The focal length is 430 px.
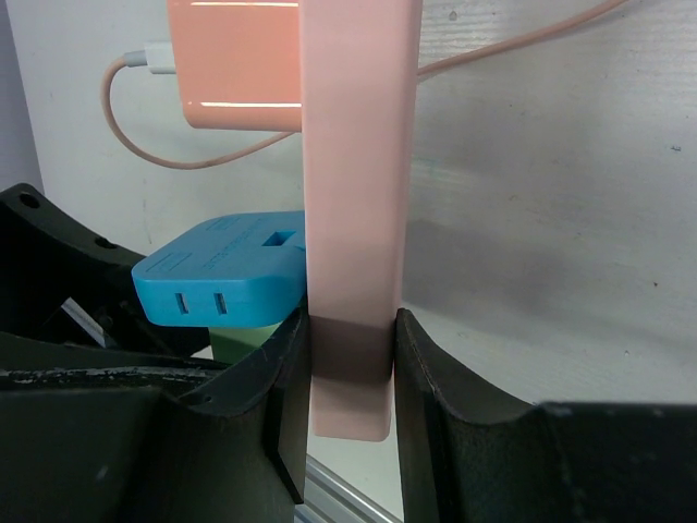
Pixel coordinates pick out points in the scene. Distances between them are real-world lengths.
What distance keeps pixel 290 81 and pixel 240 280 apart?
2.20 inches

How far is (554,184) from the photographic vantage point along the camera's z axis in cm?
16.9

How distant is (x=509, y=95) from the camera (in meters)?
0.171

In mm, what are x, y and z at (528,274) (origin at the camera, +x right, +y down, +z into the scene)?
(74, 2, 184)

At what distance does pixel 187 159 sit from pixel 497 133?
236mm

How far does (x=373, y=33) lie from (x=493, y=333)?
148mm

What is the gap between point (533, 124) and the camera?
16.8 cm

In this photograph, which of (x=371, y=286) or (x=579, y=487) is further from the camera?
(x=371, y=286)

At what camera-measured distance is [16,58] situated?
0.498m

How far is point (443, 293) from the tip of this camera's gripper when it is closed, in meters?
0.078

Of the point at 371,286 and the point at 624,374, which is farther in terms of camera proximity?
the point at 624,374

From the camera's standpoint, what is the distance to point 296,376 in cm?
8.8

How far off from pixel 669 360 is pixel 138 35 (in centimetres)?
38.8

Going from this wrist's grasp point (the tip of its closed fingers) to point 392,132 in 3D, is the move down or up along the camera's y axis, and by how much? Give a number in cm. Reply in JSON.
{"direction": "up", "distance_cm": 5.1}

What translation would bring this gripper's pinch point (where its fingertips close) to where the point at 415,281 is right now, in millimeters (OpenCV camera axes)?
(31, -11, 73)

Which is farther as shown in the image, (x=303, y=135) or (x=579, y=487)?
(x=303, y=135)

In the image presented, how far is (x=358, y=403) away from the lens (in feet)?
0.464

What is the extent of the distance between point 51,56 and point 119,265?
0.380 meters

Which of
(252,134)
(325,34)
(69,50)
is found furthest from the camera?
(69,50)

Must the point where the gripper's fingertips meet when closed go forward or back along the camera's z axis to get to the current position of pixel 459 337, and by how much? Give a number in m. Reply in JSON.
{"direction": "forward", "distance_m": 0.065}

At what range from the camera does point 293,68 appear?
113 mm

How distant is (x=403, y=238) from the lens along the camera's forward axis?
0.120m

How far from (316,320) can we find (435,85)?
0.122m

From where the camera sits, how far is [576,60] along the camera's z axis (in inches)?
6.05

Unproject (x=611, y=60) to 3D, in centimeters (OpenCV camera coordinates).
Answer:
(8.8, -7.2, 14.7)

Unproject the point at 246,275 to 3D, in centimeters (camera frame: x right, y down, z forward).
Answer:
(-3.1, 0.2, 12.2)

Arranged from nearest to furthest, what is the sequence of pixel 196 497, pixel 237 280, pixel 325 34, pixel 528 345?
1. pixel 196 497
2. pixel 325 34
3. pixel 237 280
4. pixel 528 345
